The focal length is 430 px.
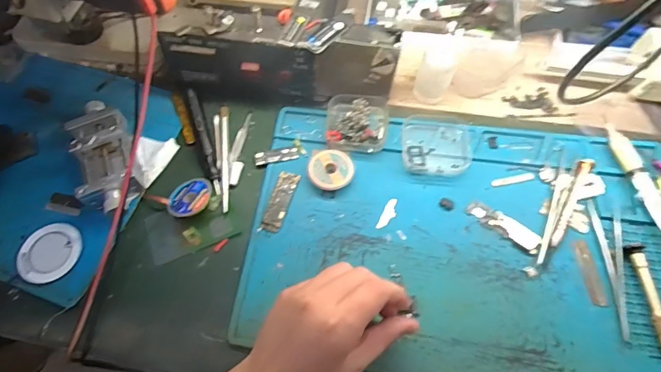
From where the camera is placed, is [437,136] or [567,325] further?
[437,136]

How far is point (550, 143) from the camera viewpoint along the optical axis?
45.2 cm

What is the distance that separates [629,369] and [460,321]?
0.409ft

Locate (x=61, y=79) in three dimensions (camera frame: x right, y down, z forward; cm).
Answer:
(-32.9, -13.0, 49.0)

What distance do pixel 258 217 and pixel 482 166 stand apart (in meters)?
0.226

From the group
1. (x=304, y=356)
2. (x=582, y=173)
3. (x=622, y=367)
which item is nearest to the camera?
(x=304, y=356)

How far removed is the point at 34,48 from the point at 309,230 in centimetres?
41.9

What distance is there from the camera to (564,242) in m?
0.402

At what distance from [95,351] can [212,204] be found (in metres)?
0.159

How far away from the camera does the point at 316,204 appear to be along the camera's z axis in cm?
41.6

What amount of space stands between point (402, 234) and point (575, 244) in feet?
0.485

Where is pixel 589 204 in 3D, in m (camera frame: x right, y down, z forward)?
(0.233, 0.016, 0.417)

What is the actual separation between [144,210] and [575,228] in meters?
0.401

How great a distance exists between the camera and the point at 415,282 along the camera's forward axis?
1.264 ft

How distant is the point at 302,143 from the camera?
1.472ft

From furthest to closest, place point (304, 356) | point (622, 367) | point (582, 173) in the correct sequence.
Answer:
point (582, 173) > point (622, 367) > point (304, 356)

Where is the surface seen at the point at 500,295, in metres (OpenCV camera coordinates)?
(0.142, 0.092, 0.383)

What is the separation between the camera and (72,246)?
15.31 inches

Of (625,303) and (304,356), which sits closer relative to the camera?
(304,356)

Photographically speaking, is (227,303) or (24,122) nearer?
(227,303)

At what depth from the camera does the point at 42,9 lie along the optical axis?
38.7 centimetres

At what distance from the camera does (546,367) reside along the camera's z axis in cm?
36.0

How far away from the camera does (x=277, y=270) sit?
39.1cm
